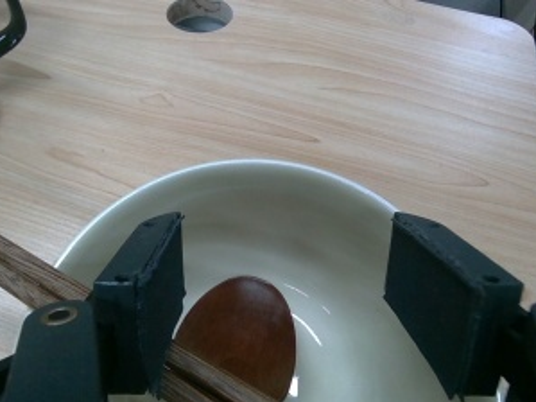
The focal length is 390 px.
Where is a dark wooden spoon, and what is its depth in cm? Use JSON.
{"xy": [241, 331], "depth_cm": 13.7}
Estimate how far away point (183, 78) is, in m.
0.253
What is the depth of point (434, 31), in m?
0.294
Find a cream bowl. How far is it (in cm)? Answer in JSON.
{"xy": [250, 169], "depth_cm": 12.8}
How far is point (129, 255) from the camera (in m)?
0.077
